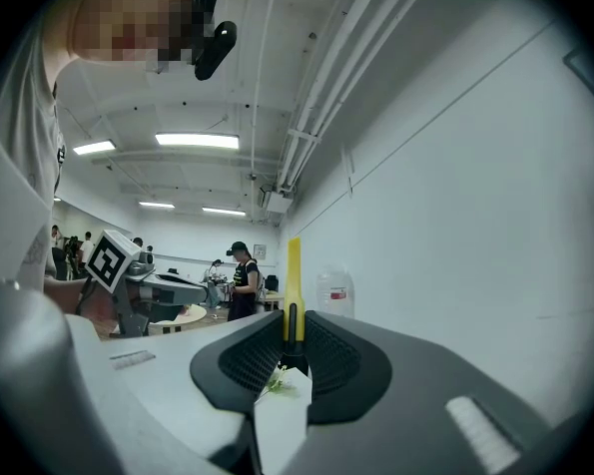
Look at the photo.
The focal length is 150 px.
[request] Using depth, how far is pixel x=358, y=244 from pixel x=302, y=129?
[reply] 1.31 m
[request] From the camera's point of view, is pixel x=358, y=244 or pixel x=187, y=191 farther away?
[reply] pixel x=187, y=191
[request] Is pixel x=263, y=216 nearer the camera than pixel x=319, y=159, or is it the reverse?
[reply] pixel x=319, y=159
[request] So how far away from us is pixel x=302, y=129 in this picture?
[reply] 1.40 m
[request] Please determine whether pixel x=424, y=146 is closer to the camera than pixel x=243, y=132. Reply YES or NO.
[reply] YES
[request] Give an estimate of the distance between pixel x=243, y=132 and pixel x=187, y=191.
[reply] 2.64 m
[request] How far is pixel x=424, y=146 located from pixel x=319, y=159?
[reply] 1.87 m
